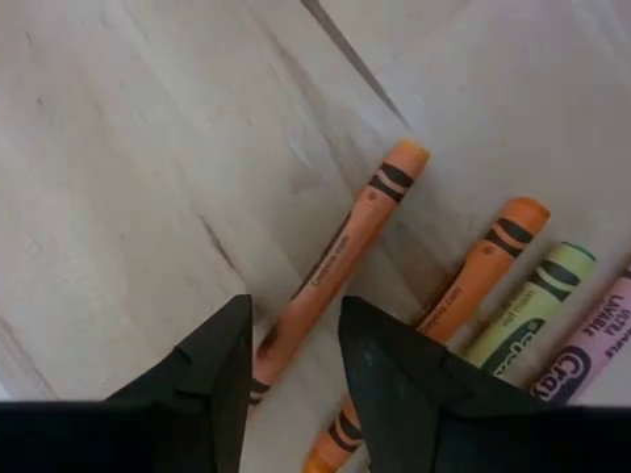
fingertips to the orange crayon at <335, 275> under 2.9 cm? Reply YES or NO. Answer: YES
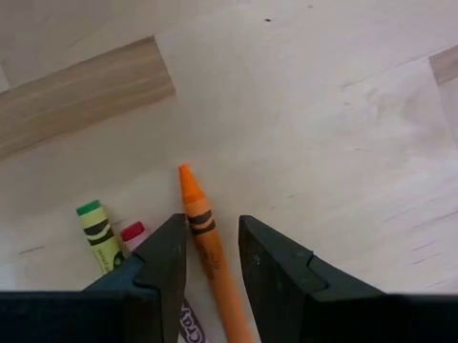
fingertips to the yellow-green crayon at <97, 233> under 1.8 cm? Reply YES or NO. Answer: NO
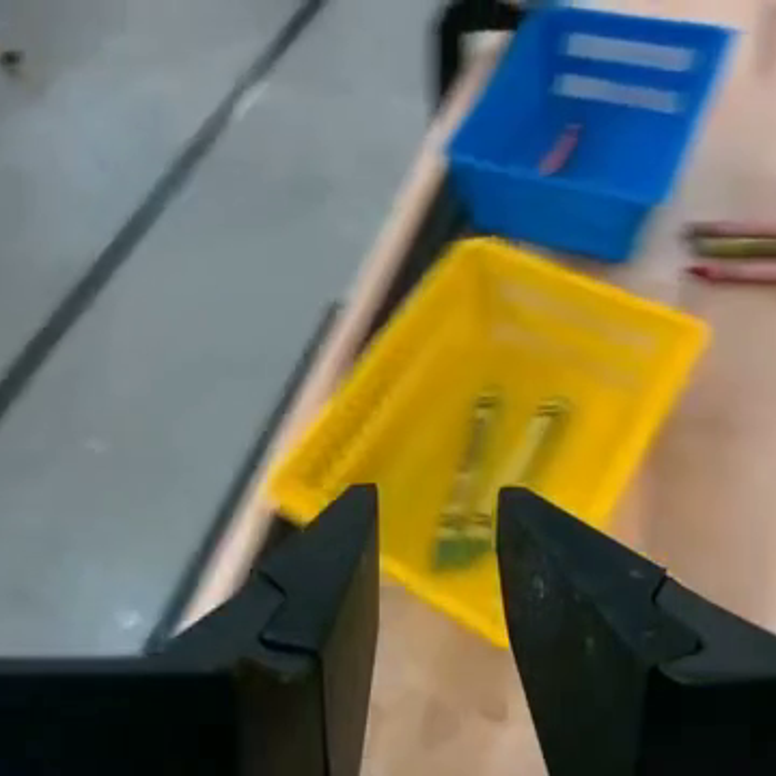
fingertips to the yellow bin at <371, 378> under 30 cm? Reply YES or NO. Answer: YES
